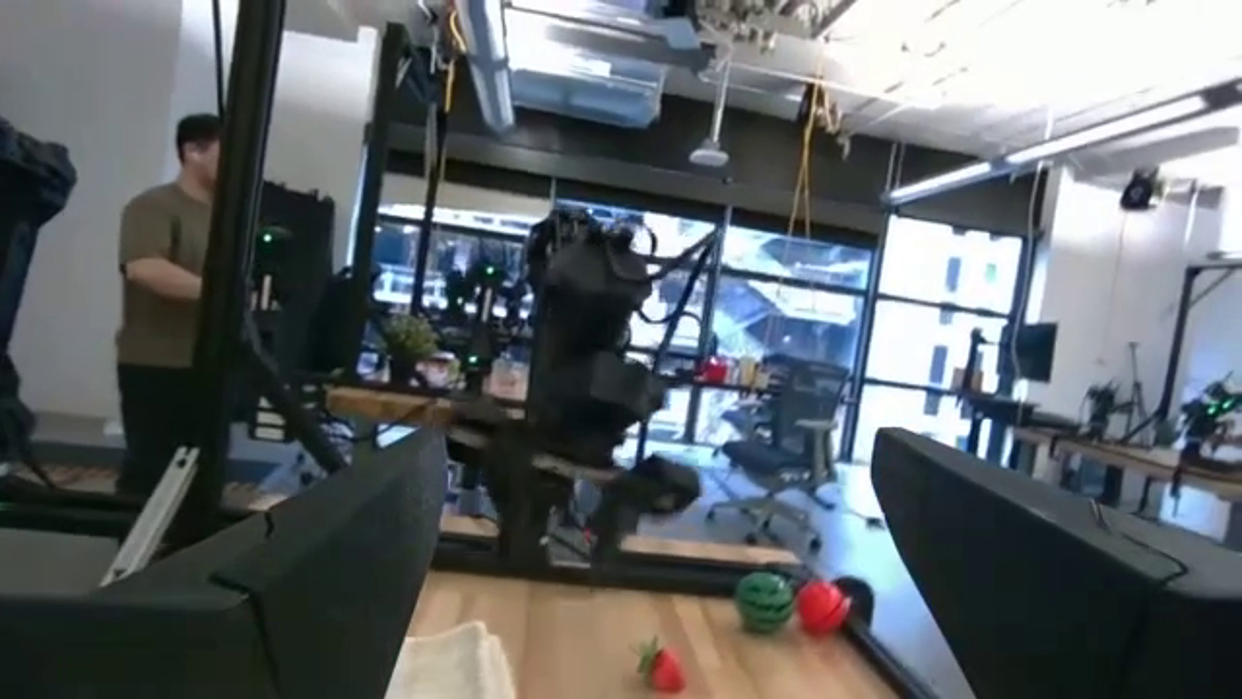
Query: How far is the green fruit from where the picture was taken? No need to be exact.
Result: 27 inches
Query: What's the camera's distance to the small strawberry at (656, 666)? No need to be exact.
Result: 22 inches
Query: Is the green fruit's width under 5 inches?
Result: Yes
